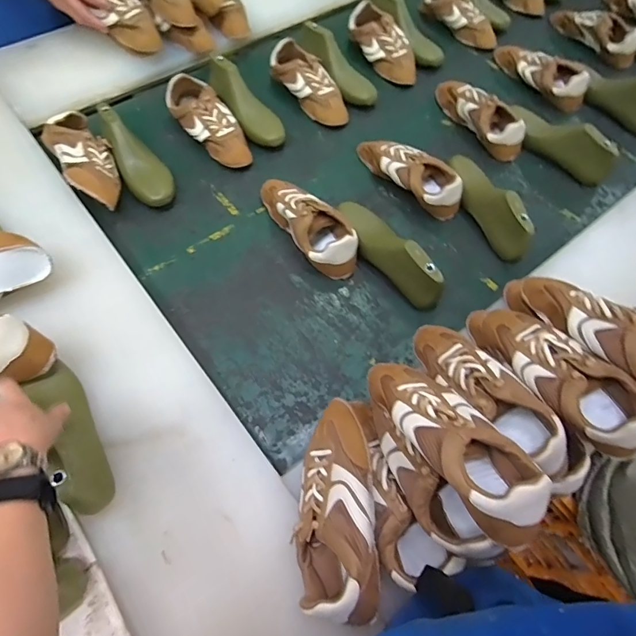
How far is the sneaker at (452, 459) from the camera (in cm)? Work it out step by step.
Edges: (367, 376), (538, 526)
Physical size across the line of sight ≈ 25.0 cm
Apparent size = √((538 - 367)² + (526 - 376)²) = 227 px
Focal length ≈ 430 px
Distance = focal length · physical size / apparent size = 430 · 25.0 / 227 = 47.4 cm
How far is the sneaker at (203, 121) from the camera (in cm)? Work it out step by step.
Edges: (172, 77), (246, 167)
Physical size across the line of sight ≈ 23.8 cm
Apparent size = √((246 - 172)² + (167 - 77)²) = 117 px
Distance = focal length · physical size / apparent size = 430 · 23.8 / 117 = 87.5 cm
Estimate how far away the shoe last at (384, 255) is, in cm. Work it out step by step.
Edges: (341, 202), (439, 298)
Physical size across the line of sight ≈ 23.9 cm
Apparent size = √((439 - 341)² + (298 - 202)²) = 137 px
Distance = focal length · physical size / apparent size = 430 · 23.9 / 137 = 75.0 cm
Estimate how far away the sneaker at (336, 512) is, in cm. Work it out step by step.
Edges: (333, 399), (353, 625)
Physical size across the line of sight ≈ 27.0 cm
Apparent size = √((353 - 333)² + (625 - 399)²) = 227 px
Distance = focal length · physical size / apparent size = 430 · 27.0 / 227 = 51.1 cm
